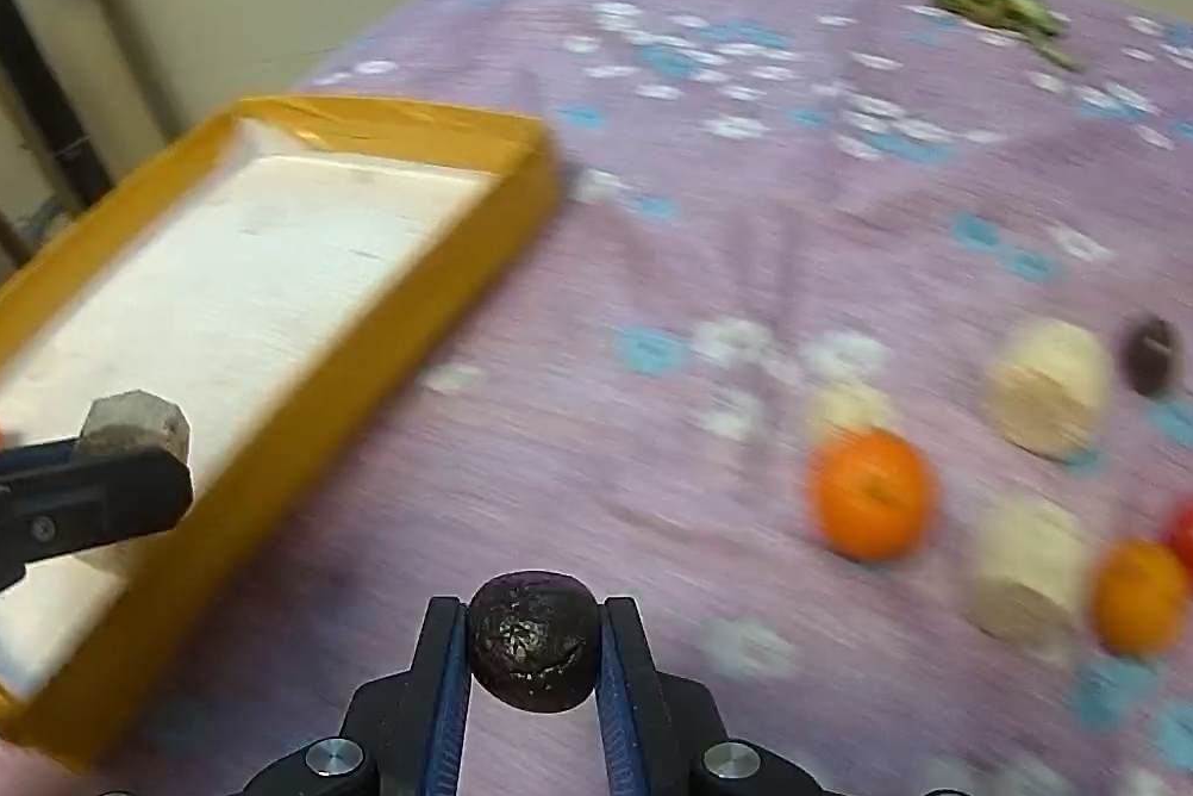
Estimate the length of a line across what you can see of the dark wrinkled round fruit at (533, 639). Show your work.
Real span ≈ 2.4 cm
Opposite edges: (533, 571), (533, 713)
Apparent span = 713 - 571 = 142 px
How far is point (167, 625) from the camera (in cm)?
20.3
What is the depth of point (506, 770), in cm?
17.1
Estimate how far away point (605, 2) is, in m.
0.463
